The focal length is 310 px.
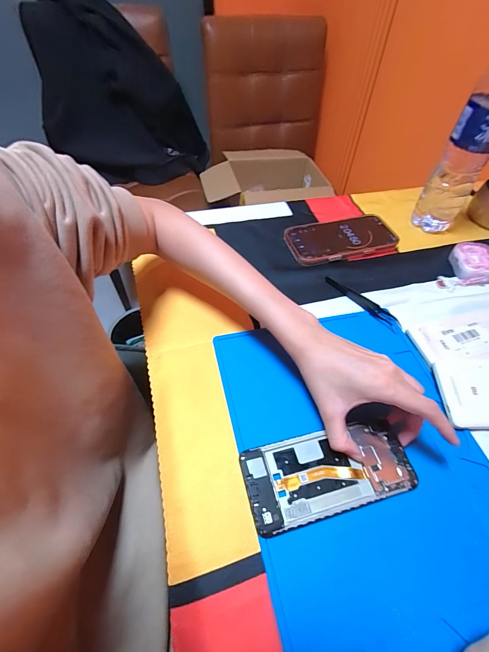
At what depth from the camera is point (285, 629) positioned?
0.19 m

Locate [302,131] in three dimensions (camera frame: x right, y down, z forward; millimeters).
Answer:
(234, -733, 1290)

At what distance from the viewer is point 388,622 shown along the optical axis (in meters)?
0.19

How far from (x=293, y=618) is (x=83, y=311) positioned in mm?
287

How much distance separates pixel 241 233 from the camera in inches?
19.97

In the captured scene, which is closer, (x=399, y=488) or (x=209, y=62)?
(x=399, y=488)

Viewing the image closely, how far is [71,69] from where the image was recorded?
1.13m

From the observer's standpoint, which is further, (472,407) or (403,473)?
(472,407)

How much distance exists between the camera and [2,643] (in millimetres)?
167

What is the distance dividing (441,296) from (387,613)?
369 millimetres

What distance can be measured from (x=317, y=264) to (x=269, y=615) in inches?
15.59

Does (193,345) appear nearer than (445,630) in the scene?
No

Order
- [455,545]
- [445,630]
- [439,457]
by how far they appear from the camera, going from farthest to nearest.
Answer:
[439,457]
[455,545]
[445,630]

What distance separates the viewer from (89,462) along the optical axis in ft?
0.98

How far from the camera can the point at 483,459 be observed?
0.27 metres

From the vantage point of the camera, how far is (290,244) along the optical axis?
473 mm

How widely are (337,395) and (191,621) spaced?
0.669ft

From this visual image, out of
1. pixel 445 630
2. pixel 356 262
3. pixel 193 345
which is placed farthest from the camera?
pixel 356 262

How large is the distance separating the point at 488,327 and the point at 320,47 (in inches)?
44.39

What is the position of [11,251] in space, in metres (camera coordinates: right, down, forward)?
(-0.154, -0.046, 0.219)

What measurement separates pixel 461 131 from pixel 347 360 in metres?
0.38

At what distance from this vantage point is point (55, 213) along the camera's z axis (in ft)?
0.80

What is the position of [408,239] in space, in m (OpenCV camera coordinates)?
(0.281, -0.138, 0.530)
